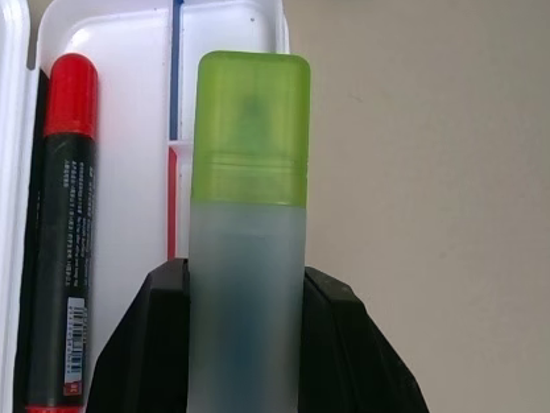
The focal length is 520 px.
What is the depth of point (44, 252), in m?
0.164
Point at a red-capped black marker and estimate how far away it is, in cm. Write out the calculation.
Location: (62, 248)
Opposite edges: (39, 239), (91, 243)
Span in pixels = sqrt((91 - 39)**2 + (243 - 239)**2) = 52 px
Real span ~ 1.6 cm
Distance = focal length * real span / span in pixels = 520 * 1.6 / 52 = 16.0 cm
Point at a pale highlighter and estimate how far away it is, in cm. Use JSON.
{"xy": [247, 248], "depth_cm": 10.9}
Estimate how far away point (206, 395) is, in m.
0.108
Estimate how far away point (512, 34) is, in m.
0.167
